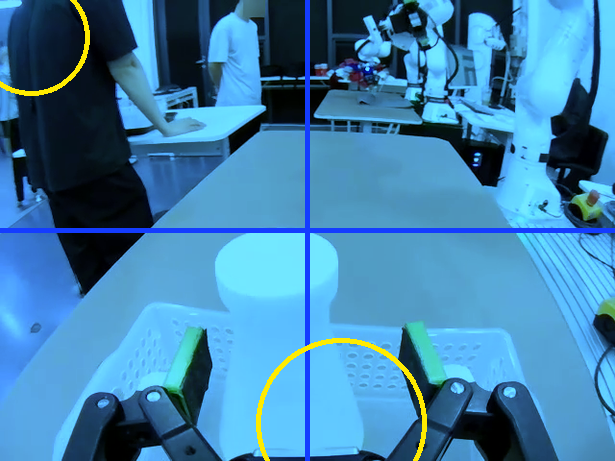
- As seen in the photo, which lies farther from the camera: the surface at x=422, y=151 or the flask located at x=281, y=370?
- the surface at x=422, y=151
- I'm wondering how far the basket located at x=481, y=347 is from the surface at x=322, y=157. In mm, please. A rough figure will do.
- ~670 mm
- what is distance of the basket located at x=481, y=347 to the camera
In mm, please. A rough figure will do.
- ~229 mm
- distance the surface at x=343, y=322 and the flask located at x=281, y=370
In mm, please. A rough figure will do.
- ~220 mm
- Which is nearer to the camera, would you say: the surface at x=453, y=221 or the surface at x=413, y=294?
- the surface at x=413, y=294
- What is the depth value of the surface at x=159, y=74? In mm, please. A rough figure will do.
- ~5054 mm
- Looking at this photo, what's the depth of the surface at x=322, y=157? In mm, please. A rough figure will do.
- ~830 mm
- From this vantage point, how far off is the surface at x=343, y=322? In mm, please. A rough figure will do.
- ~347 mm
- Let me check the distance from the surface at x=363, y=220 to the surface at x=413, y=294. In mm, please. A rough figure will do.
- ~186 mm
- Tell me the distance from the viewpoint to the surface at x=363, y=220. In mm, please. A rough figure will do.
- ~541 mm
